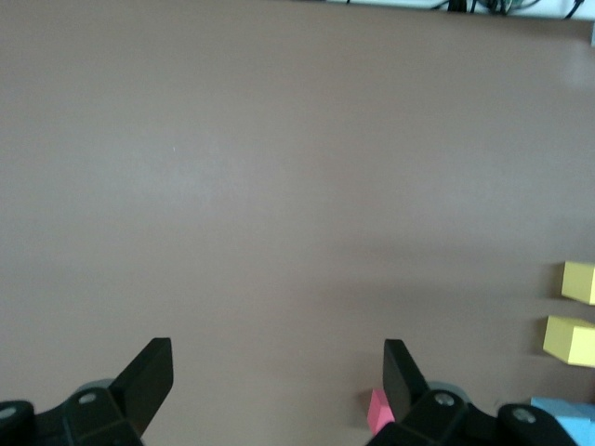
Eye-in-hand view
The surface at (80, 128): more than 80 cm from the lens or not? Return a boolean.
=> False
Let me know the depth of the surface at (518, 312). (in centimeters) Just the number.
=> 64.7
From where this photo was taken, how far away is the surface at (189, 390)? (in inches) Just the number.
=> 25.6
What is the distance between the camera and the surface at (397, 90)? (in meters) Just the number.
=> 0.623
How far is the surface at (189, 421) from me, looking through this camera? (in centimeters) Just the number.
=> 65.4
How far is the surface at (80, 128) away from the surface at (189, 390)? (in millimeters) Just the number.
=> 503
